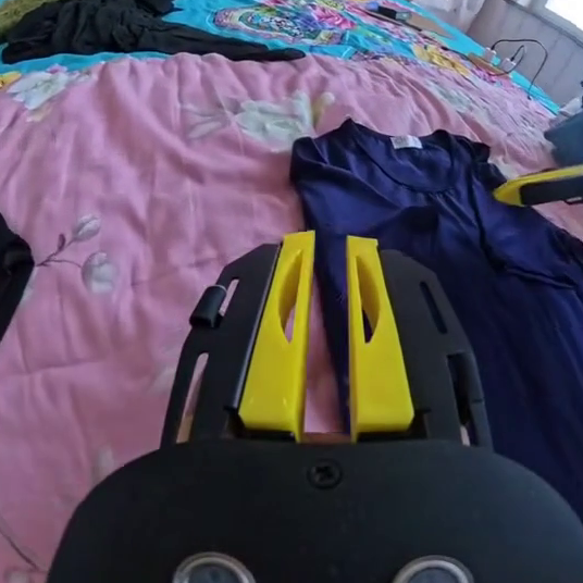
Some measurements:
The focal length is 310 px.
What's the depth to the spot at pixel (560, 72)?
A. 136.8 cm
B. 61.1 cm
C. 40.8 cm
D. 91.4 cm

D

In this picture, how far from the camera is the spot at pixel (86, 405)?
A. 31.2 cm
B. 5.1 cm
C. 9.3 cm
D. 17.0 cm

D

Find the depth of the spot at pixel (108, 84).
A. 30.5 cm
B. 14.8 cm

A

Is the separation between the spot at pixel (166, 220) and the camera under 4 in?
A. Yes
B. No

B

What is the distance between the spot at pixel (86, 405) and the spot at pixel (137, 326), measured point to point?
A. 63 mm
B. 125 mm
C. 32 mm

A

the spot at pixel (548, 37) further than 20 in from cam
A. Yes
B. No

A

